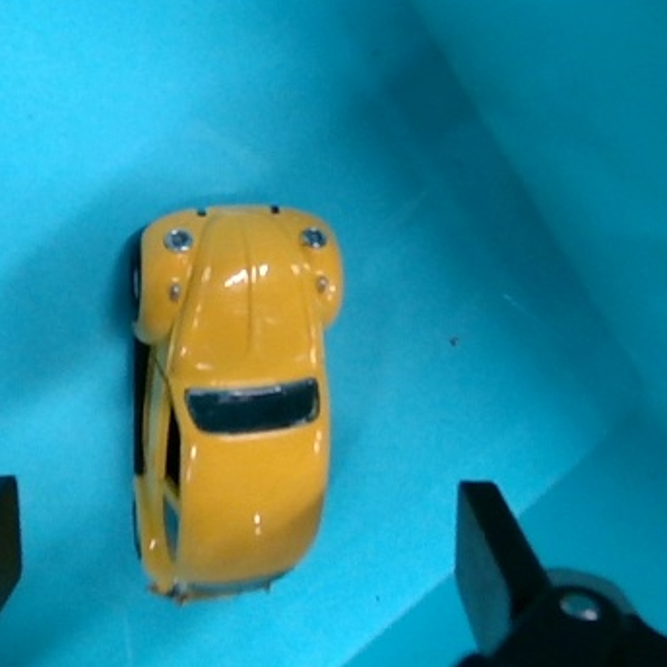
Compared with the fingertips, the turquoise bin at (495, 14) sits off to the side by 6 centimeters to the right.
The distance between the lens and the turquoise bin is 17 centimeters.
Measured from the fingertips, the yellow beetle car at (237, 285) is 5 centimeters away.
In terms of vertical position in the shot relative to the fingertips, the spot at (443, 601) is further down.
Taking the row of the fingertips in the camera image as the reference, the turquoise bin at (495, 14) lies above it.
